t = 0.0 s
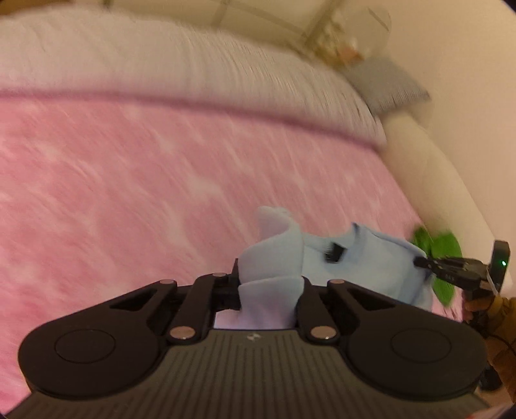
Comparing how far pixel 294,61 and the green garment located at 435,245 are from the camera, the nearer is the green garment located at 435,245.
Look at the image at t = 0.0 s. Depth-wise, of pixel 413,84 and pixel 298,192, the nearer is pixel 298,192.
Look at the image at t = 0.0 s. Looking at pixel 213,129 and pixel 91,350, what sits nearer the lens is pixel 91,350.
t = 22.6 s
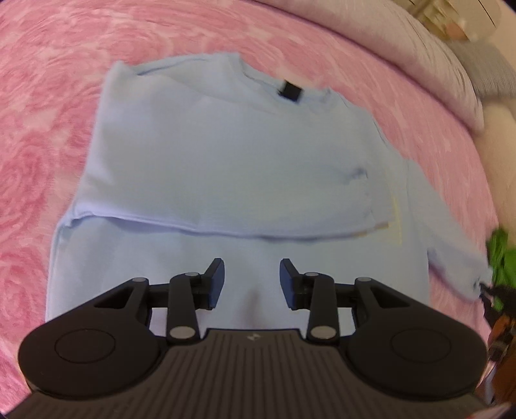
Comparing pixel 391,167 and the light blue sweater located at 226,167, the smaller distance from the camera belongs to the light blue sweater located at 226,167.
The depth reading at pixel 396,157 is thirty-six centimetres.
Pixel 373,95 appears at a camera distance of forty centimetres.
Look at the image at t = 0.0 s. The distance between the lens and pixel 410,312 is seven centimetres.
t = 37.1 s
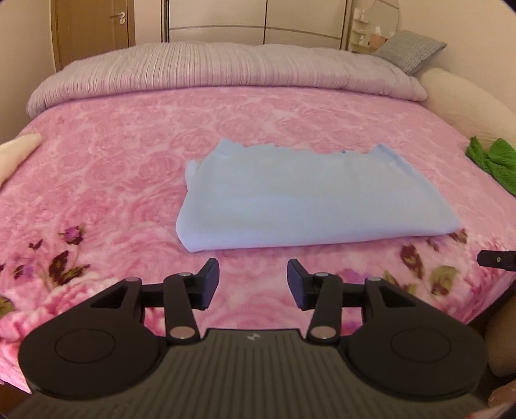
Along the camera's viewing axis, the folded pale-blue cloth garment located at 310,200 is thirty-four centimetres out.
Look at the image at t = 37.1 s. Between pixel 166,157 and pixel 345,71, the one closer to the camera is pixel 166,157.
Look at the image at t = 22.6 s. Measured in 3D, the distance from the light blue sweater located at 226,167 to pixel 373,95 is thirty-seven centimetres.
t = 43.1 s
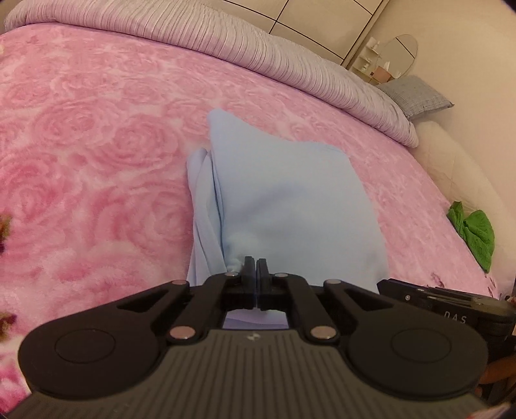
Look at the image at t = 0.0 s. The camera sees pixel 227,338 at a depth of six centimetres.
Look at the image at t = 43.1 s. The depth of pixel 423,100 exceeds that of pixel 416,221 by fifty centimetres.
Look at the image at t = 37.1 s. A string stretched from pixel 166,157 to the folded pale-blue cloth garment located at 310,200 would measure twenty-eight centimetres.
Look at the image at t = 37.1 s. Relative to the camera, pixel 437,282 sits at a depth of twenty-six centimetres.
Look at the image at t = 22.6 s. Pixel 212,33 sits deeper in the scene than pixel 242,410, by twenty-six centimetres.
